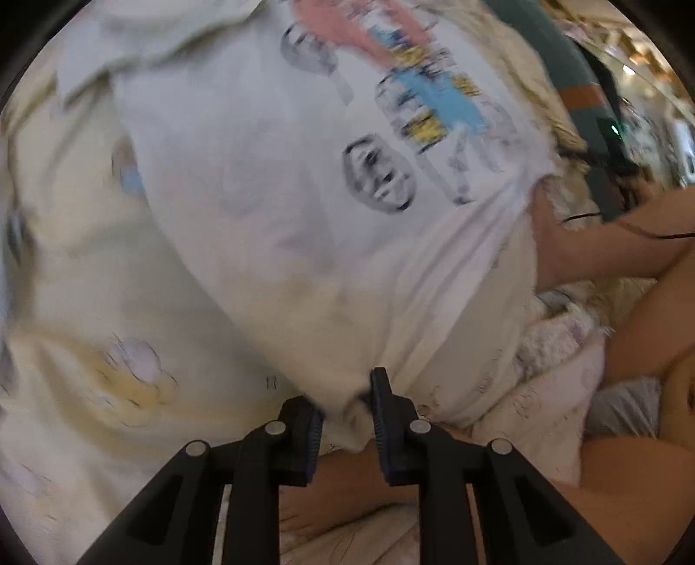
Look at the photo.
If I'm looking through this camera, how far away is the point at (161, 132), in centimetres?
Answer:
11 cm
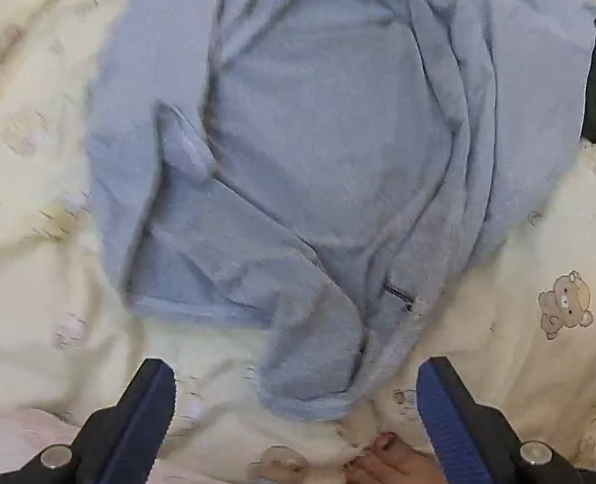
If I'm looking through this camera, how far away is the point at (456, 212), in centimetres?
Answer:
36 cm
